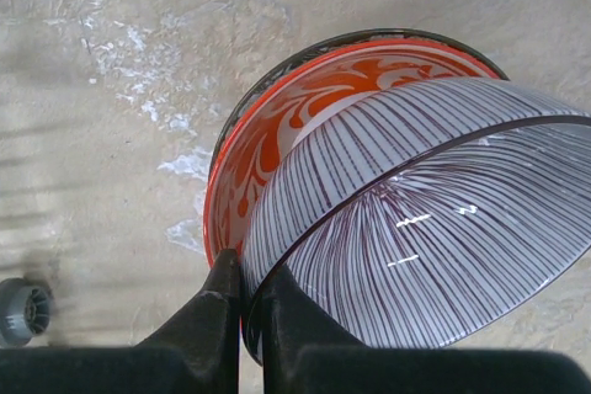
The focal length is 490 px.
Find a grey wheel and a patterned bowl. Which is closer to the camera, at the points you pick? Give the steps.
Grey wheel: at (19, 312), depth ≈ 23.8 cm
Patterned bowl: at (344, 68), depth ≈ 14.7 cm
Comparison: 14.7 < 23.8
Closer to the camera: patterned bowl
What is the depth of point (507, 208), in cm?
16.2
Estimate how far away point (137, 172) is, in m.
0.234
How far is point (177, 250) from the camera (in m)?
0.252
